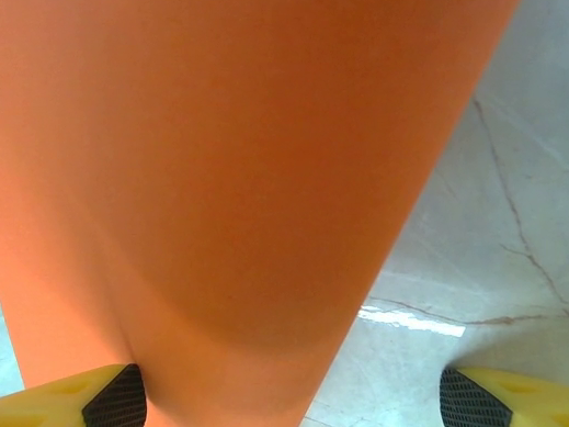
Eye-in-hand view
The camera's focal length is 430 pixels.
Q1. Say the depth of the point at <115, 287>. Give it in cm.
A1. 9.3 cm.

Q2. From the camera, how far is the point at <201, 121>? Give it in cm.
A2. 6.5 cm.

Q3. Camera-to-point at <383, 375> range? Give it in cm.
A3. 9.4 cm.

Q4. What depth does the camera see the point at <181, 103> at? Give it in cm.
A4. 6.5 cm.

Q5. How far does the point at <429, 253> lie from the point of view of this shot? Give it in cm.
A5. 7.2 cm.

Q6. Camera distance of the point at <203, 149>? Give it in cm.
A6. 6.8 cm.

Q7. Compute the norm of the vector from the point at <383, 375> to the point at <396, 401>. Give it in cm.
A7. 0.9 cm.

Q8. Based on this photo, what's the distance between the point at <115, 287> and the point at <201, 121>? Give it in cm.
A8. 4.7 cm.

